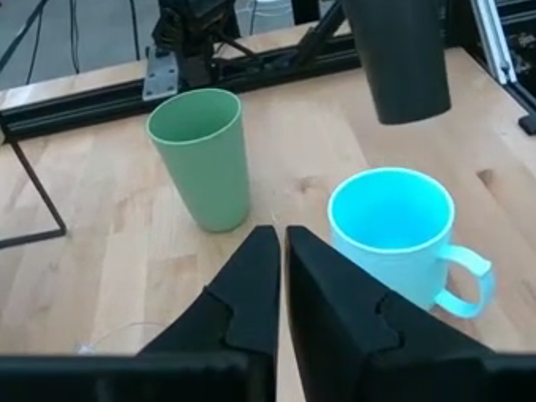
Of the green cup and the mug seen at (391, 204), how many sit further left in the photo than the mug: none or one?
[1] one
[2] none
=> 1
A list of the two items meant to run from left to right was accidentally written right to left. Which item heads that mistaken list, the green cup or the mug?
[1] the mug
[2] the green cup
=> 1
